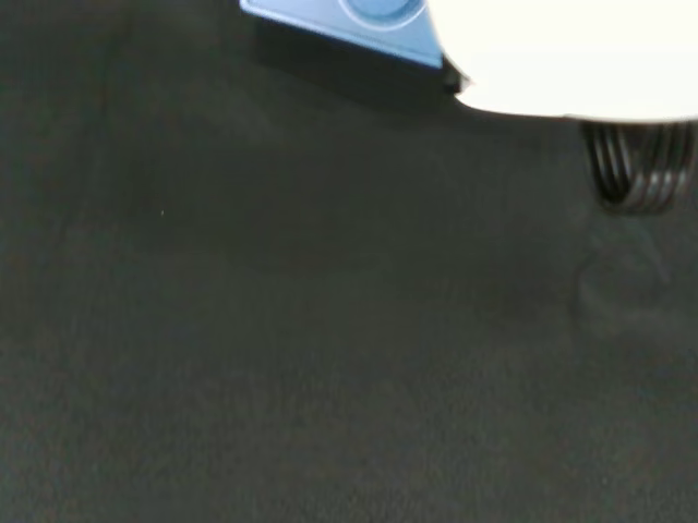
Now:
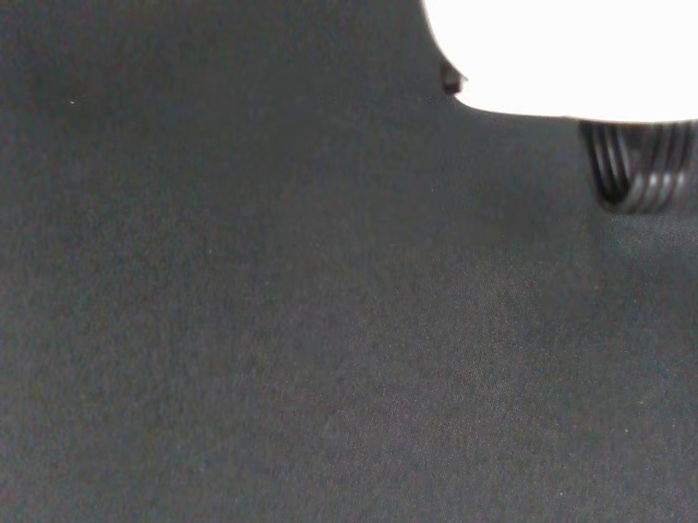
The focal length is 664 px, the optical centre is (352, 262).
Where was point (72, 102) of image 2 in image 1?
[163, 213]
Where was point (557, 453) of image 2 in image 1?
[550, 502]
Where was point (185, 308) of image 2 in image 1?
[245, 377]
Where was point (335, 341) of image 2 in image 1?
[366, 405]
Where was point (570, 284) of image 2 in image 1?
[556, 360]
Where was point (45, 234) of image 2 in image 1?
[135, 316]
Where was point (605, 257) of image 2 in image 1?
[583, 339]
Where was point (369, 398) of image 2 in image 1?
[394, 453]
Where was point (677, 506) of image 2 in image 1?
out of view
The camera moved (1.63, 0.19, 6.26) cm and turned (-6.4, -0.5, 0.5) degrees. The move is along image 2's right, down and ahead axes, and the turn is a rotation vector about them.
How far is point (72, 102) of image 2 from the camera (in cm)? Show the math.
In image 1: (163, 213)
Lens distortion: small
With the camera's turn undone = (163, 213) rotated by (6.4, 0.5, -0.5) degrees = (166, 139)
Shift in x = 166 − 72 = 94 px
Pixels from centre = 166 − 352 = -186 px
Depth = (focal length × move right − pixels from centre × move ahead) / shift = (664 × 1.63 − (-186) × 6.26) / 94 = (1082.32 − (-1164.36)) / 94 = 2246.68 / 94 = 23.9 cm
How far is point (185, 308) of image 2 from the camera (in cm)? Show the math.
In image 1: (245, 377)
Lens distortion: small
With the camera's turn undone = (245, 377) rotated by (6.4, 0.5, -0.5) degrees = (253, 303)
Shift in x = 253 − 185 = 68 px
Pixels from centre = 253 − 352 = -99 px
Depth = (focal length × move right − pixels from centre × move ahead) / shift = (664 × 1.63 − (-99) × 6.26) / 68 = (1082.32 − (-619.74)) / 68 = 1702.06 / 68 = 25.0 cm
